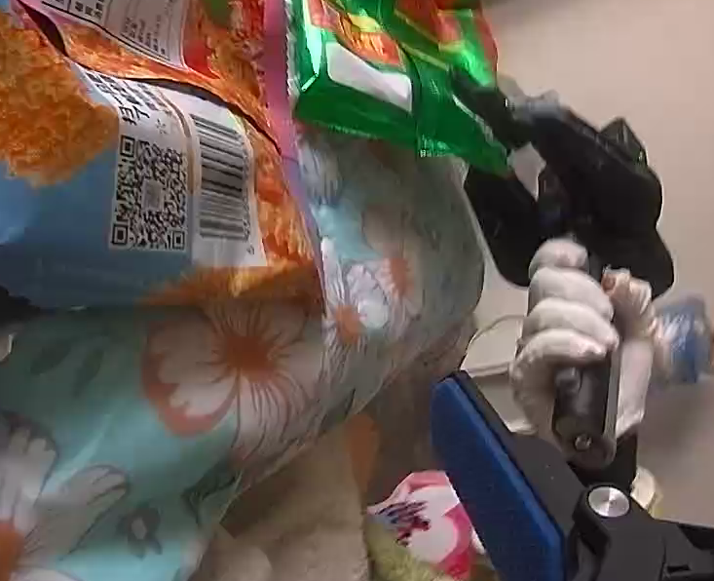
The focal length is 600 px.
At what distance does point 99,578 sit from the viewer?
4.86 inches

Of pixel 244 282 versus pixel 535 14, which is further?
pixel 535 14

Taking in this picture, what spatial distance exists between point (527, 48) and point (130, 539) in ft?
6.06

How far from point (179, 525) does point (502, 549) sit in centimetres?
10.4

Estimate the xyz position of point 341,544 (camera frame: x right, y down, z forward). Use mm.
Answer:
(-2, 131, 291)

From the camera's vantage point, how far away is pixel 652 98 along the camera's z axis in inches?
62.86

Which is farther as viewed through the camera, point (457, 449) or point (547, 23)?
point (547, 23)

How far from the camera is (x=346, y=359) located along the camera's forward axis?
0.23 metres

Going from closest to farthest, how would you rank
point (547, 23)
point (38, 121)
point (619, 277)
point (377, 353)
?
point (38, 121), point (377, 353), point (619, 277), point (547, 23)

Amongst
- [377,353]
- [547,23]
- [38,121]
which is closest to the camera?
[38,121]

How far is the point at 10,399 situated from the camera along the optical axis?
105 millimetres

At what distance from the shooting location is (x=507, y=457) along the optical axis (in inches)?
3.69

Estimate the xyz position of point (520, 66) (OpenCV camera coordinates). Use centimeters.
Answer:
(53.4, -66.4, 172.2)

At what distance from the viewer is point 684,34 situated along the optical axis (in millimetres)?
1488

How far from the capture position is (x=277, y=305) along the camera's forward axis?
0.629 feet

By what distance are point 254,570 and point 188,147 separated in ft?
0.54

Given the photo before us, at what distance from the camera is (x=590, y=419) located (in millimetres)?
294

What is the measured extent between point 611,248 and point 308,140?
20.9 centimetres

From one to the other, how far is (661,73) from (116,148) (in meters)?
1.85

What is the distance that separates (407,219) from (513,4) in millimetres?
1661

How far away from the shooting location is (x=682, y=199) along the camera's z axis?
1649mm

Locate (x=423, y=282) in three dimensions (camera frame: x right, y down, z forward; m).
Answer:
(0.035, -0.004, 0.313)

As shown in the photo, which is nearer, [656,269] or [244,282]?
[244,282]
